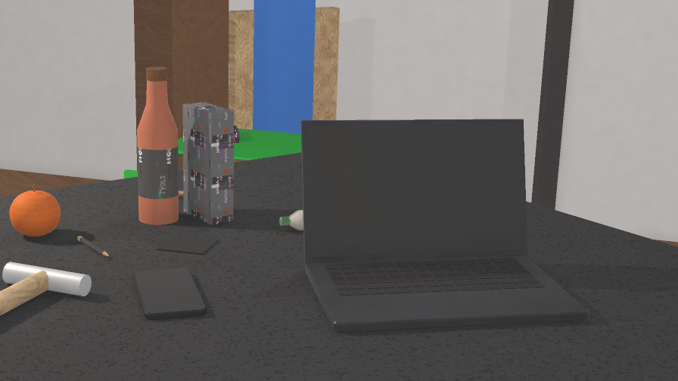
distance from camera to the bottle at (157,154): 1.49 metres.
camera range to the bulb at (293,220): 1.50 metres.
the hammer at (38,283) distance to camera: 1.21 metres.
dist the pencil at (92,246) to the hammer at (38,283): 0.19 metres.
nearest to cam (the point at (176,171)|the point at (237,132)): The point at (176,171).
